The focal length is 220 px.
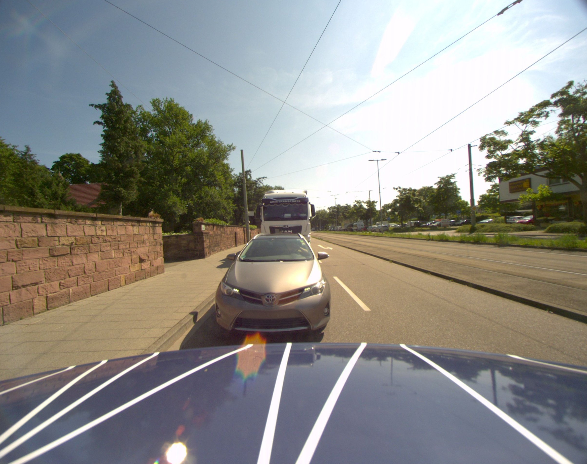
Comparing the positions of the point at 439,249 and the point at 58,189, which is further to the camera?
the point at 58,189

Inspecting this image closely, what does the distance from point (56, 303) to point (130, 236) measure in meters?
2.49

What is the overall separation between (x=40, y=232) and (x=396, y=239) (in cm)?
2427

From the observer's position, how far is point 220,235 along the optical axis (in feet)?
52.1

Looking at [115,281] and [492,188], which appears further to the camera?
[492,188]

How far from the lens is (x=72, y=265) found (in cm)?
468

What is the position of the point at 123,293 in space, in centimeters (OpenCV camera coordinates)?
(-464, 165, 590)

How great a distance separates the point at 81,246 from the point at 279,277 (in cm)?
478

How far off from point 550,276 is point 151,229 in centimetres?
1199

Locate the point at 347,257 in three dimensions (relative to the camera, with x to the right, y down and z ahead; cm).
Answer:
(299, 143, 1236)

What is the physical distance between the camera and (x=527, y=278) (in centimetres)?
609

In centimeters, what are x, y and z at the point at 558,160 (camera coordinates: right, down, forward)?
(1941, -524, 1662)

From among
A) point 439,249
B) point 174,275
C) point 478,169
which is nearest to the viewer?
point 174,275

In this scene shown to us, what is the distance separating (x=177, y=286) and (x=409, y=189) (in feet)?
151

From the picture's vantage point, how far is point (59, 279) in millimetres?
4365

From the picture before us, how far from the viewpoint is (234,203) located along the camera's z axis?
3887 centimetres

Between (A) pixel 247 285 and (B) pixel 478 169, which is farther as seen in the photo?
(B) pixel 478 169

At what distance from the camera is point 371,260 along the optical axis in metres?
11.0

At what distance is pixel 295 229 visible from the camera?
1058 cm

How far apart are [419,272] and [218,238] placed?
40.7 ft

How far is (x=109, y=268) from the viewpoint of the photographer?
5.61m

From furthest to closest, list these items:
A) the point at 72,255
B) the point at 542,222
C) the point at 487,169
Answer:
the point at 542,222 > the point at 487,169 > the point at 72,255

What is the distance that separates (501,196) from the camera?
99.4 ft
